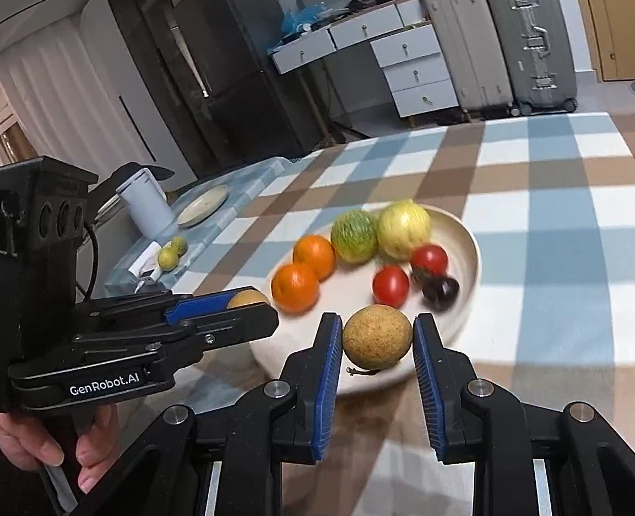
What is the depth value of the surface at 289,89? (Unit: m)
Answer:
Roughly 2.222 meters from the viewpoint.
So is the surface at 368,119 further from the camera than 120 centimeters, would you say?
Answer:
yes
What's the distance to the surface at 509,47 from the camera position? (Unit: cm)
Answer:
125.4 centimeters from the camera.
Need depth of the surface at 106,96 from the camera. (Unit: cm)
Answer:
Maybe 277.6 centimeters.
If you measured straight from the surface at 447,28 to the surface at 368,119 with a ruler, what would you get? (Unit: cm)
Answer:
Approximately 111.0 centimeters.
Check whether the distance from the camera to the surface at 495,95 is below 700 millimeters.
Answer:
no
